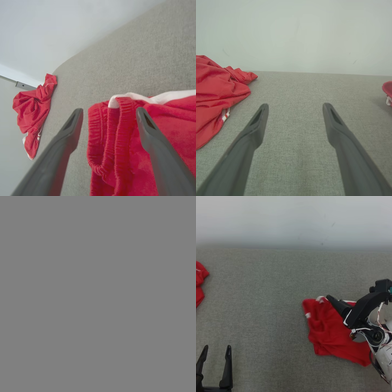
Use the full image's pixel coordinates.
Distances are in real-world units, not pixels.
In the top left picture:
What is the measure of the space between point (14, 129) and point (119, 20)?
1010 mm

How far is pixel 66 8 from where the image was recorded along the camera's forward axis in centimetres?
42.5

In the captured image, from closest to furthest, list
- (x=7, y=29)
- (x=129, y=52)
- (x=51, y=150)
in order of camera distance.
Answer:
1. (x=51, y=150)
2. (x=129, y=52)
3. (x=7, y=29)

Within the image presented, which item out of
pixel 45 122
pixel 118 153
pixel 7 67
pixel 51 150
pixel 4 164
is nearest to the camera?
pixel 51 150

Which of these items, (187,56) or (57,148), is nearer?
(57,148)

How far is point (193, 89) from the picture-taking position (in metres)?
0.14

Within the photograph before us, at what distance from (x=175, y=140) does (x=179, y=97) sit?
1.90 inches

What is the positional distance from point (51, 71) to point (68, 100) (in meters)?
0.46

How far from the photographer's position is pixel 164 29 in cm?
20.6

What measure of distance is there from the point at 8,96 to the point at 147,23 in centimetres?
106.5

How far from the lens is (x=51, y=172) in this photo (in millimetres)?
64

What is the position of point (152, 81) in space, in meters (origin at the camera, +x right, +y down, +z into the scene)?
(0.076, -0.023, 0.181)

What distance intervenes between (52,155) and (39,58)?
0.66 meters

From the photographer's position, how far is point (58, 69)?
0.51m

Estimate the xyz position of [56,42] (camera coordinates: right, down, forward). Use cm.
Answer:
(-15.5, -21.2, 55.1)

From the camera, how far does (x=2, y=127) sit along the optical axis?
98.3cm

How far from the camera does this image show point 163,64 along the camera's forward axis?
0.18 metres

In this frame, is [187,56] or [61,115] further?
[61,115]

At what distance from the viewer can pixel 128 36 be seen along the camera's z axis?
0.888 ft

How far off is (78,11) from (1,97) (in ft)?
2.85

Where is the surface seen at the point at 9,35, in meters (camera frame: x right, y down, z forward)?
(-0.335, -0.240, 0.566)

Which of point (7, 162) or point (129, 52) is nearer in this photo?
point (129, 52)

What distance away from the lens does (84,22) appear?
1.492 ft
